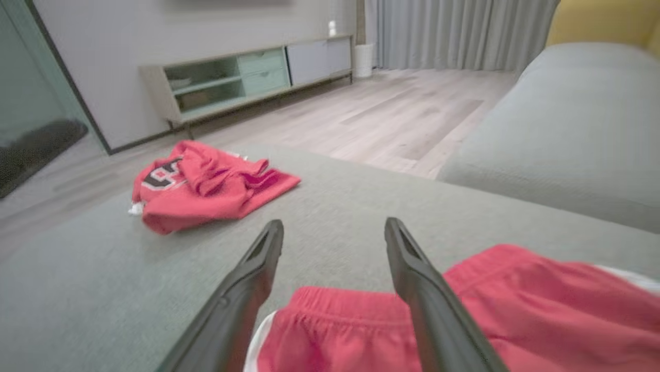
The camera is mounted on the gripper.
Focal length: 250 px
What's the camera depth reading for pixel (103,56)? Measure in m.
around 1.51 m
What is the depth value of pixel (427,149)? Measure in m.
around 1.30 m
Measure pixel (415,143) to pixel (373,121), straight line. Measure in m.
around 0.47 m
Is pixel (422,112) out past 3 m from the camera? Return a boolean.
false
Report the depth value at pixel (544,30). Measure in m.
around 2.39 m
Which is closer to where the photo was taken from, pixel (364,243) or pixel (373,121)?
pixel (364,243)
